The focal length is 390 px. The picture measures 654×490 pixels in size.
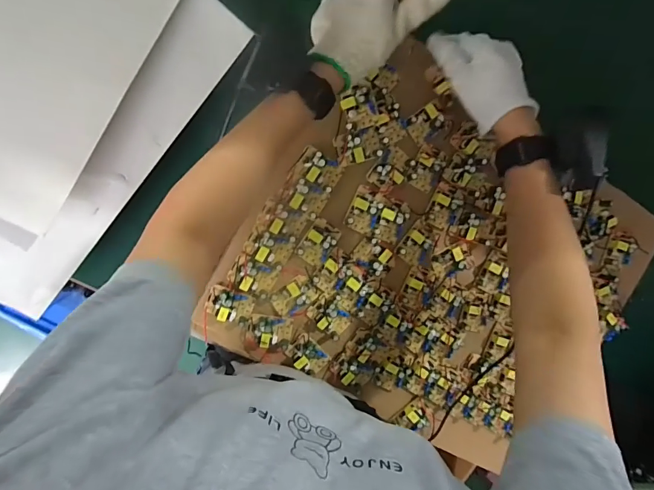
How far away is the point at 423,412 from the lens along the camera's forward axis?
505mm

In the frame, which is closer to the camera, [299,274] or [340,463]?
[340,463]

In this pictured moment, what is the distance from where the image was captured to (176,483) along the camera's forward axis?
21.2 centimetres

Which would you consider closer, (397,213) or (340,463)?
(340,463)

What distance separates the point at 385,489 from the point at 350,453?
0.037 m

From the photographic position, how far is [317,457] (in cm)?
27.3

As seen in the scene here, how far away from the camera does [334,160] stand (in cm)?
44.4

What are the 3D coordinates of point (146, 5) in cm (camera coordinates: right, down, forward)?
(-19.5, -25.8, 41.8)

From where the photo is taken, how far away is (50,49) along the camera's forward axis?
39.1 cm

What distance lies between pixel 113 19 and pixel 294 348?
416mm

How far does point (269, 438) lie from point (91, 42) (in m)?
0.426

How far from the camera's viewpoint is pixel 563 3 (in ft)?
2.054

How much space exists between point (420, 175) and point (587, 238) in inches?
9.66

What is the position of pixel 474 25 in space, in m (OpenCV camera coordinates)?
(0.271, -0.403, 0.727)

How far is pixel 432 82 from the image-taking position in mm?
440

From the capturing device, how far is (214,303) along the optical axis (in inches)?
17.41

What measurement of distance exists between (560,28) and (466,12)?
6.56 inches

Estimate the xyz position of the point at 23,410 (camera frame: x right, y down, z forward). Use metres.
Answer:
(-0.152, 0.083, 0.193)

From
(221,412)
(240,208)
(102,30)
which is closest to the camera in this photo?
(221,412)

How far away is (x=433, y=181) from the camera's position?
46.8 centimetres

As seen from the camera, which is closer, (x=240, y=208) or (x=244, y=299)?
(x=240, y=208)

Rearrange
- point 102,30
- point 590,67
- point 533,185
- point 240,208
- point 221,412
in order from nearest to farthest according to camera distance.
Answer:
1. point 221,412
2. point 240,208
3. point 533,185
4. point 102,30
5. point 590,67

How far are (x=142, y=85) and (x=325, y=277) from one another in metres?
0.291
